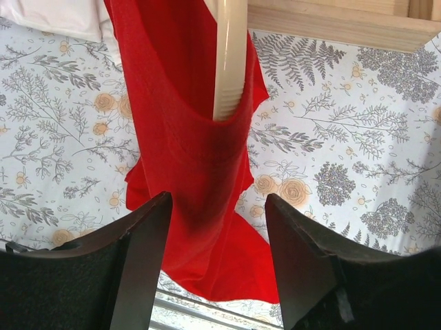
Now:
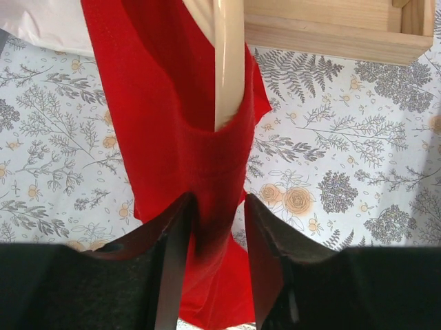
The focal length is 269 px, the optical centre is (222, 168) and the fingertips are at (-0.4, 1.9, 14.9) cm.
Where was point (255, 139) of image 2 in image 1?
[251, 128]
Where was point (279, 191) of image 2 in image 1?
[274, 182]
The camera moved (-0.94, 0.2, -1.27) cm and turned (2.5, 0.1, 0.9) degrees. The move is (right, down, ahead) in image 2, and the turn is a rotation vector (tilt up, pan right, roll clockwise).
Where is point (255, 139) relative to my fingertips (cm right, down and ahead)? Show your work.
Match in image 1: (251, 128)
Lens distortion: small
Without the rotation = (251, 128) rotated by (-2.5, -0.1, -0.9) degrees = (250, 139)
Disparity in x = 250 - 255 = -5 px, too small to triangulate
Estimated depth ≈ 40.1 cm
Right of the camera = (x - centre x) × depth / focal length = (255 - 222) × 40.1 / 269 = 4.9 cm
Down from the camera = (y - centre y) × depth / focal length = (139 - 168) × 40.1 / 269 = -4.3 cm
From the fingertips = (right, down, depth) - fingertips = (4.9, -4.3, 40.1) - (-0.4, 1.9, 14.9) = (5.3, -6.2, 25.2) cm
Between the fingers? no
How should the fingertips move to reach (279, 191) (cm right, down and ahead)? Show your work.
Match in image 1: (274, 182)
Lens distortion: small
Without the rotation = (274, 182) rotated by (-2.5, -0.1, -0.9) degrees = (274, 193)
Disparity in x = 274 - 279 = -5 px, too small to triangulate
Estimated depth ≈ 39.2 cm
Right of the camera = (x - centre x) × depth / focal length = (279 - 222) × 39.2 / 269 = 8.3 cm
Down from the camera = (y - centre y) × depth / focal length = (191 - 168) × 39.2 / 269 = 3.4 cm
From the fingertips = (right, down, depth) - fingertips = (8.3, 3.4, 39.2) - (-0.4, 1.9, 14.9) = (8.7, 1.5, 24.3) cm
Between the fingers? no
